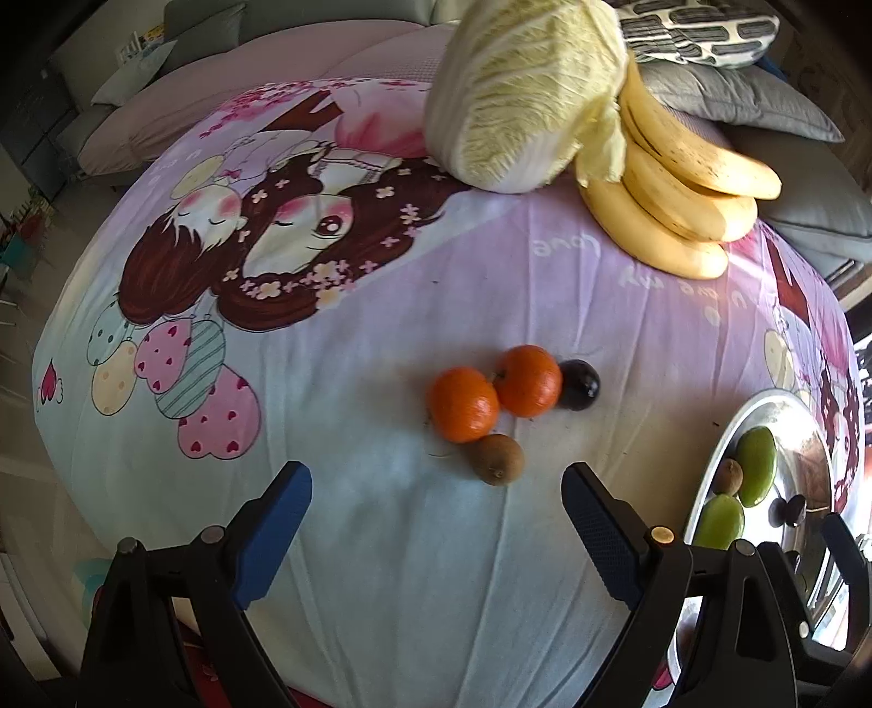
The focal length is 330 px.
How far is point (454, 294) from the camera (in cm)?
19.6
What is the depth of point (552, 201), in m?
0.221
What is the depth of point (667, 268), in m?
0.203
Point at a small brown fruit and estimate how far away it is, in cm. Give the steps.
Location: (495, 456)
Edge pixels: (474, 470), (520, 447)
Size in pixels = sqrt((520 - 474)**2 + (470 - 447)**2) = 51 px
True size ~ 2.5 cm
Depth = focal length * true size / size in pixels = 330 * 2.5 / 51 = 16.2 cm
